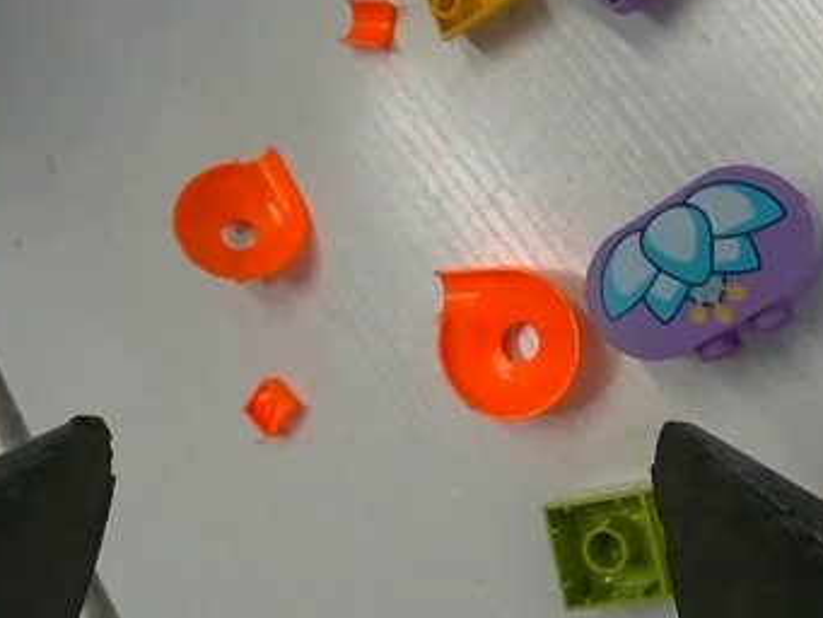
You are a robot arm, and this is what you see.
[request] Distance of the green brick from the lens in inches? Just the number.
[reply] 11.0
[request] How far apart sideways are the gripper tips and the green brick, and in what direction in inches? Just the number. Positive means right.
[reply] 2.5
